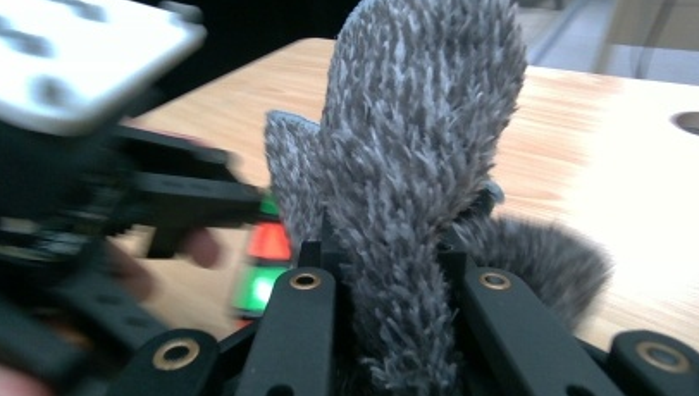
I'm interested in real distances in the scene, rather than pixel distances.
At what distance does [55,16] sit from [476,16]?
3.36 inches

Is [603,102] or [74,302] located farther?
[603,102]

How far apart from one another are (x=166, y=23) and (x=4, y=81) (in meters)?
0.041

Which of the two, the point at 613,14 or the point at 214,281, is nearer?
the point at 214,281

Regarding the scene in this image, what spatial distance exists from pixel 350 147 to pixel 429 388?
0.048 meters

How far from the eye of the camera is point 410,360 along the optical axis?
0.070 meters

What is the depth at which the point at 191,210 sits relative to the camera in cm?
13.9

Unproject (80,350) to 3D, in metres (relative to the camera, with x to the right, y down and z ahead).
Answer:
(-0.068, 0.038, 0.093)

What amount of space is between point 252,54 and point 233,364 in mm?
1352

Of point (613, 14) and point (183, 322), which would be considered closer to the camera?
point (183, 322)

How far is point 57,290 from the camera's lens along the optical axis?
9.8 cm

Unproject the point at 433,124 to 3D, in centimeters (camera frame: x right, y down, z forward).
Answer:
(1.6, -1.4, 7.2)

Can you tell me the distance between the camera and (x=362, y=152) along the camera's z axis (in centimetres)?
7.4

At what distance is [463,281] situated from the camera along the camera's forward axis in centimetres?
7.4

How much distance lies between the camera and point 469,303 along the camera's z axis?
7.1 centimetres

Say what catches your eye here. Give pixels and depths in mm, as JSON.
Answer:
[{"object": "grey fuzzy mitten", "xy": [414, 181], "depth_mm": 72}]

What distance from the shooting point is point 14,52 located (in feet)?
0.222

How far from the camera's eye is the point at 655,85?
1.318ft
